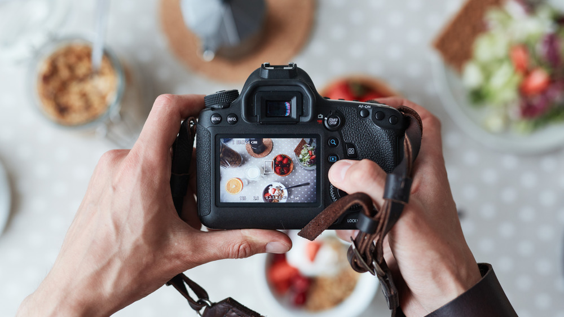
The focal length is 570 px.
(1) what depth is the camera mode dial at
1: 14.4cm
2: 24.2cm
3: 40.7cm
Solution: 3
(2) what depth is the dslr camera at
1: 87.7cm
2: 40.7cm
Solution: 2
(3) what depth is the spot at pixel (322, 162) at
1: 25.5cm
2: 40.8cm
Solution: 2
(4) what depth is the spot at pixel (175, 152) at
1: 9.0cm
2: 42.5cm
3: 19.6cm
Solution: 2
(5) what depth is the spot at pixel (260, 162) at
1: 24.2cm
2: 40.6cm
3: 14.4cm
4: 68.2cm
Solution: 2
(6) what depth is the spot at pixel (176, 265) at
1: 41.0cm
2: 60.6cm
3: 27.7cm
Solution: 1
(7) how far between the spot at pixel (322, 162) and the dslr camera at (284, 149)
1: 2.9cm
2: 0.7cm
3: 1.4cm
Solution: 1
